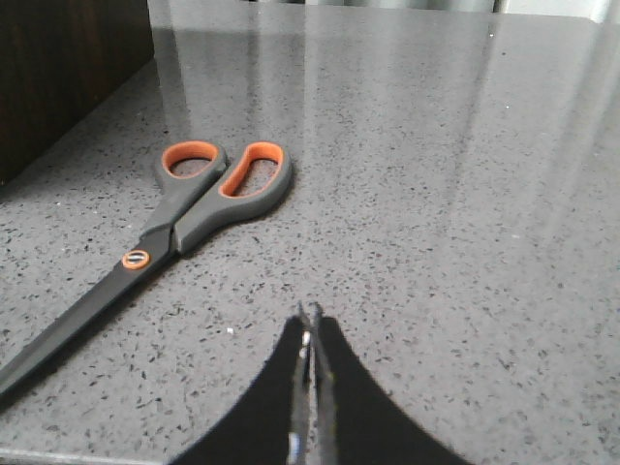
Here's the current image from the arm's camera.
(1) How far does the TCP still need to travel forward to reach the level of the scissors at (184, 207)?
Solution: 0.116 meters.
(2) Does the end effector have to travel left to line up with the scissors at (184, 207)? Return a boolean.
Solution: True
